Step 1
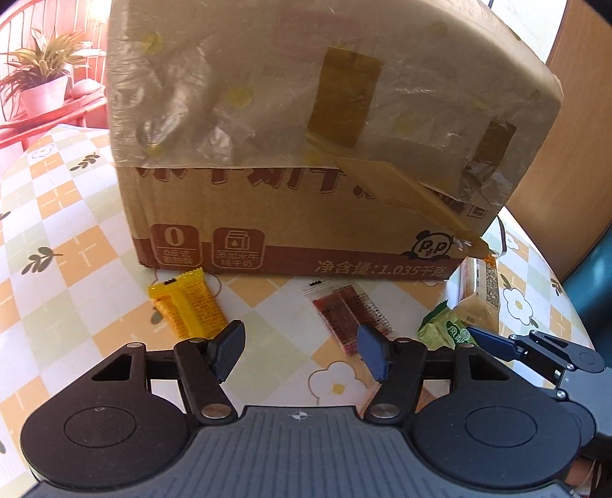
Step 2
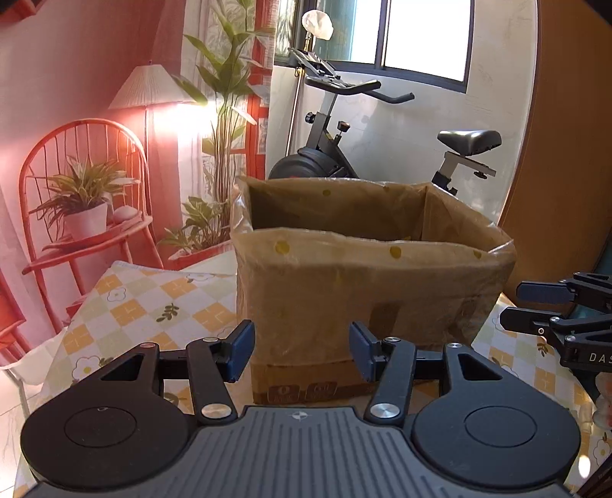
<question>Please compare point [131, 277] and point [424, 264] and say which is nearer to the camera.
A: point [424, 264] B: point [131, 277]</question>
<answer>A</answer>
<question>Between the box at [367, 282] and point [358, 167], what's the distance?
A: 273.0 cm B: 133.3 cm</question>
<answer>B</answer>
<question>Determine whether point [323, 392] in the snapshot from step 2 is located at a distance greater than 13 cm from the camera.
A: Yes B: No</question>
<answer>A</answer>
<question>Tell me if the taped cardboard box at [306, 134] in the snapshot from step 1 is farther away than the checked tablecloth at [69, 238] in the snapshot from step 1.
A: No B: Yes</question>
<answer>A</answer>
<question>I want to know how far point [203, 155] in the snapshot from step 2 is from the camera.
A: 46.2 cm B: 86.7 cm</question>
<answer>B</answer>
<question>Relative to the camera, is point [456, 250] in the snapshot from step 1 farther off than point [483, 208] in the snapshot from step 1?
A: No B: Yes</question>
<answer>B</answer>
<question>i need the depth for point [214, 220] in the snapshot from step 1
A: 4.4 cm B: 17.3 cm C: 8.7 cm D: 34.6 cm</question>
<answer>B</answer>
